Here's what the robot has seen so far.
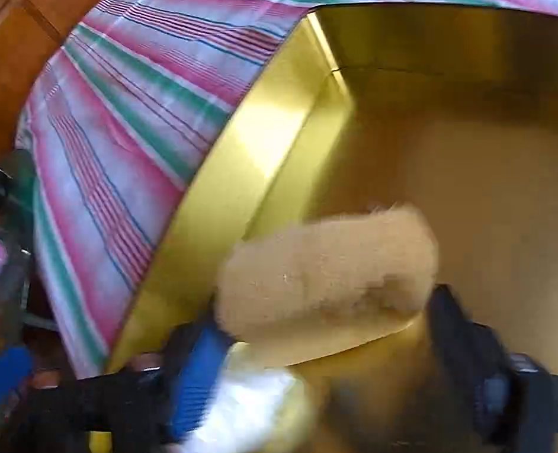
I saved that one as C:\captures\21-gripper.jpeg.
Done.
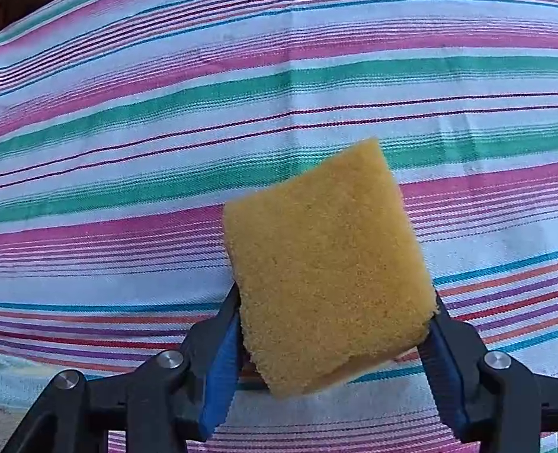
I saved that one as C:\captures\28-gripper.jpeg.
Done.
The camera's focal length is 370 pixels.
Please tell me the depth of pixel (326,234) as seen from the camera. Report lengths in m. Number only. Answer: 0.098
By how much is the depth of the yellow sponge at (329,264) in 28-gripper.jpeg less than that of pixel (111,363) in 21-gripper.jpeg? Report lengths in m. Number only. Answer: 0.046
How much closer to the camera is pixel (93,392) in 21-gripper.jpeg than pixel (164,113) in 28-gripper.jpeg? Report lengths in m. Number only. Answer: 0.092
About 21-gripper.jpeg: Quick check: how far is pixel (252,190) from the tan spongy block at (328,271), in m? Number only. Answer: 0.106
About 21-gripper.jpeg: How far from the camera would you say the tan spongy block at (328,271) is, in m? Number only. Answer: 0.097
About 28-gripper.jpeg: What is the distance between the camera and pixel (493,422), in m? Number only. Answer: 0.058
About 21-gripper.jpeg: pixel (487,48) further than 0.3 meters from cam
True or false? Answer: False.
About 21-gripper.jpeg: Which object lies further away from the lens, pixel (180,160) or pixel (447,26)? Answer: pixel (180,160)
